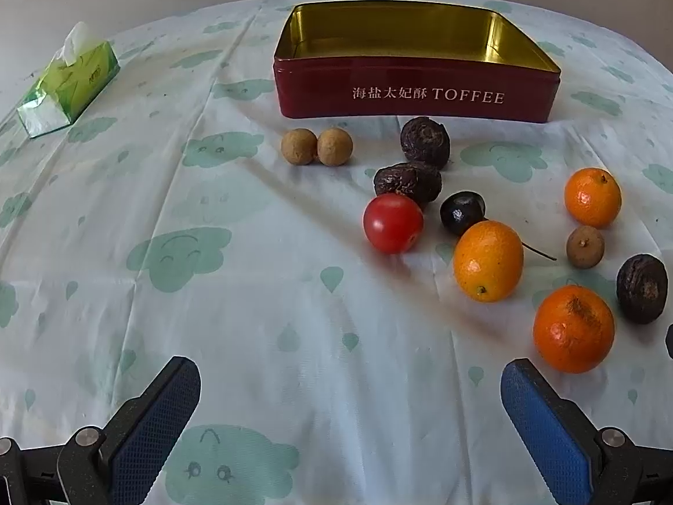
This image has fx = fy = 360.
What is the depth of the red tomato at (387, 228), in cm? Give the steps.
True size ≈ 3.0 cm
Edges: (376, 248), (407, 197)
Apparent size = √((407 − 376)² + (248 − 197)²) = 60 px
Depth = focal length × true size / apparent size = 360 × 3.0 / 60 = 18.0 cm
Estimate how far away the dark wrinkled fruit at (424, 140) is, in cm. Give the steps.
True size ≈ 3.3 cm
Edges: (400, 134), (450, 147)
Apparent size = √((450 − 400)² + (147 − 134)²) = 52 px
Depth = focal length × true size / apparent size = 360 × 3.3 / 52 = 22.8 cm
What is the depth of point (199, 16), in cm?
48.0
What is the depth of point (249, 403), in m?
0.146
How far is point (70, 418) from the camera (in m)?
0.134
